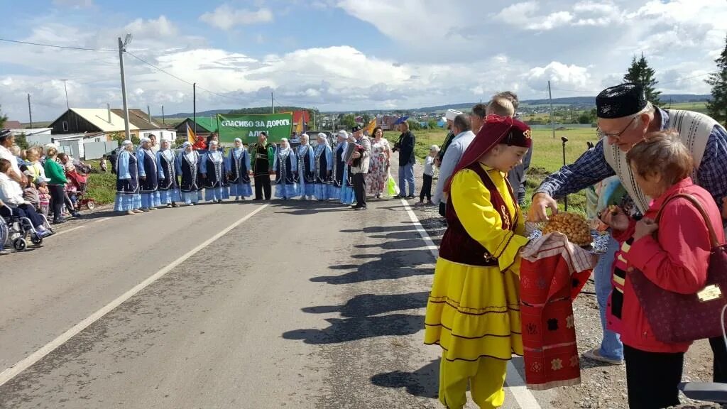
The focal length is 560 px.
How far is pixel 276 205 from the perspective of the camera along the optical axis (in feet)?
49.4

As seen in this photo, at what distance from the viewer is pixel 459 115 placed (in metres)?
6.26

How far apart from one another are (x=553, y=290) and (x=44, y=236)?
1087 cm

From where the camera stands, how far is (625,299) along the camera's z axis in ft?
8.23

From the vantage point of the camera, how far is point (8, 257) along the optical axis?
931 centimetres

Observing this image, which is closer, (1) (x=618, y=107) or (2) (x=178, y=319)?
(1) (x=618, y=107)

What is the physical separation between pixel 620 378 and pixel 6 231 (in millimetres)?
9619

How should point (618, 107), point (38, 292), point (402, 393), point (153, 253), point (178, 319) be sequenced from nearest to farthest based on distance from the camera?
point (618, 107), point (402, 393), point (178, 319), point (38, 292), point (153, 253)

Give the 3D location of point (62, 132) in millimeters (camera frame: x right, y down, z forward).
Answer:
(-41069, -9843, 76625)

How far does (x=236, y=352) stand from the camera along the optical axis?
15.9 ft

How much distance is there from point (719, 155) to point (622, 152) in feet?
1.58

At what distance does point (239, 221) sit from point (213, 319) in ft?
22.1

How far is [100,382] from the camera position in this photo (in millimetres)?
4332

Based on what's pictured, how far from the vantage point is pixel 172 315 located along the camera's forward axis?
5875 mm

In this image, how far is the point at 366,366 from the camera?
452 cm

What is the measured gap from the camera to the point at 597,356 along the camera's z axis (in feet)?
14.5

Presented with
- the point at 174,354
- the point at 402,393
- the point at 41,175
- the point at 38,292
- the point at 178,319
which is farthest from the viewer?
the point at 41,175

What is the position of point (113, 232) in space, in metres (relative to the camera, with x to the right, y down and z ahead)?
(-5.05, 0.57, 11.35)

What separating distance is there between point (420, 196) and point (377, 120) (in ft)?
28.3

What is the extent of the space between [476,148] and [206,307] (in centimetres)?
409

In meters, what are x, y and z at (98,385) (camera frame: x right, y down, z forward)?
(-2.03, 1.38, 4.29)

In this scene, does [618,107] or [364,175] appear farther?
[364,175]

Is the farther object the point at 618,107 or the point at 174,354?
the point at 174,354
